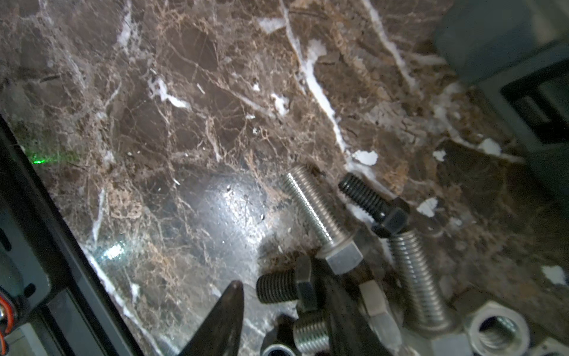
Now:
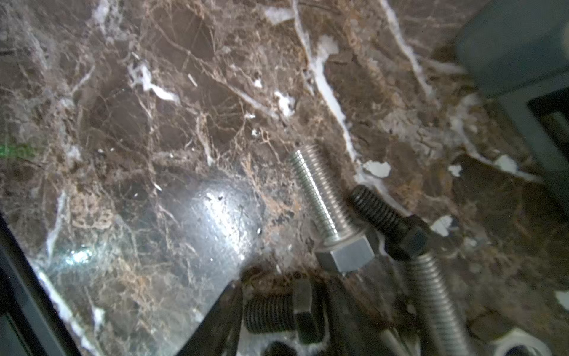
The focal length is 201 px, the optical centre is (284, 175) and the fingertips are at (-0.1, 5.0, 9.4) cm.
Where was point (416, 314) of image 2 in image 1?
[401, 286]
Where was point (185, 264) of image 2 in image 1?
[202, 246]
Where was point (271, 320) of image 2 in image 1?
[275, 293]
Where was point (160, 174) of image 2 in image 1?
[178, 171]
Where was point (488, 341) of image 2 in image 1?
[466, 313]
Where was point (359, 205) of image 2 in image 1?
[348, 190]
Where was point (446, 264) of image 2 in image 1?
[433, 243]
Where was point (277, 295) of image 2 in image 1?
[279, 271]
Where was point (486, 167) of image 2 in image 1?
[469, 151]
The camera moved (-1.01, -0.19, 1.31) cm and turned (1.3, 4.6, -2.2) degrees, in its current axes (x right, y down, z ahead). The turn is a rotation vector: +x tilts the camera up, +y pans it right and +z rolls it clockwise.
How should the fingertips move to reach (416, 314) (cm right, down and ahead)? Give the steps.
Same point in image 1: (401, 286)
Lens distortion: small
Corrected for the turn = (401, 286) rotated by (-1.3, -4.6, 2.2) degrees = (377, 291)
Shift in x = 377 - 416 = -39 px
Pixels from centre = 377 - 284 = 93 px
Depth = (focal length * move right - pixels from centre * move ahead) / shift = (201 * (-1.01) - 93 * 1.31) / (-39) = (-203.01 - 121.83) / (-39) = -324.84 / (-39) = 8.3 cm
Right of the camera: about 5.5 cm
Down from the camera: about 5.4 cm
Offset = (right, down, depth) - fingertips = (5.5, 5.4, 8.3) - (-0.1, 5.0, 9.4) = (5.6, 0.4, -1.1) cm
If I closed now, would that point be between the fingertips? no
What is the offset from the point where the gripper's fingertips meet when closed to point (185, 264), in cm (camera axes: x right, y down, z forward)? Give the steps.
Same point in image 1: (202, 246)
Lens distortion: small
Corrected for the turn = (202, 246) rotated by (-1.3, -4.6, 2.2) degrees = (179, 250)
Shift in y = 250 - 264 = -14 px
Pixels from centre = 250 - 175 = 75 px
Depth = (focal length * move down - pixels from centre * move ahead) / shift = (201 * (-0.19) - 75 * 1.31) / (-14) = (-38.19 - 98.25) / (-14) = -136.44 / (-14) = 9.7 cm
Right of the camera: about -4.8 cm
Down from the camera: about 4.0 cm
Offset = (right, down, depth) - fingertips = (-4.8, 4.0, 9.7) - (-0.1, 5.0, 9.4) = (-4.7, -1.0, 0.3) cm
If I closed now, would that point be between the fingertips? maybe
